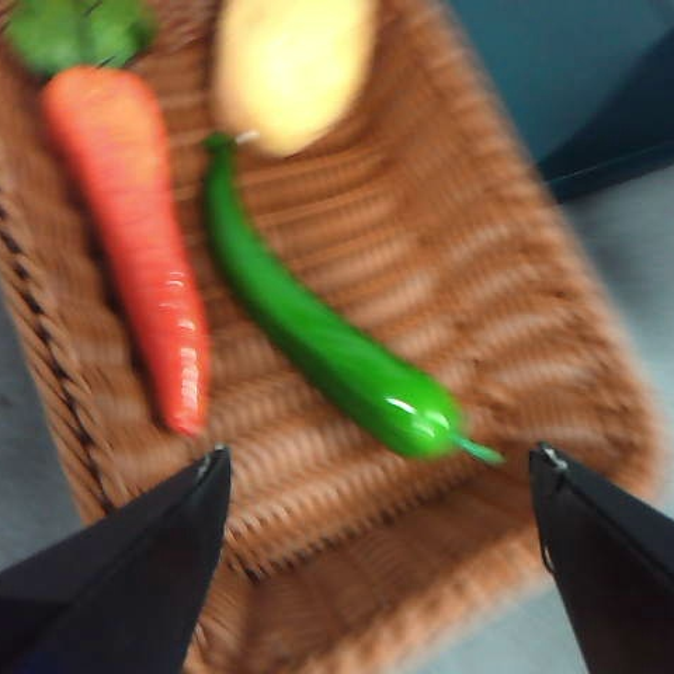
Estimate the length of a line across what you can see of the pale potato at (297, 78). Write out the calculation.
True size ≈ 6.2 cm
Edge pixels: (214, 78), (365, 78)
Apparent size = 365 − 214 = 151 px
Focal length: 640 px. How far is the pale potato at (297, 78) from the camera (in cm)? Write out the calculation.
Distance from the camera = focal length × true size ÷ apparent size = 640 × 6.2 ÷ 151 = 26.3 cm
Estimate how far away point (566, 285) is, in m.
0.25
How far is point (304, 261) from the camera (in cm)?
27.6
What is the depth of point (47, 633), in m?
0.07
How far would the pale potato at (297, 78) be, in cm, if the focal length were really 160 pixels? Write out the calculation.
Distance from the camera = focal length × true size ÷ apparent size = 160 × 6.2 ÷ 151 = 6.6 cm
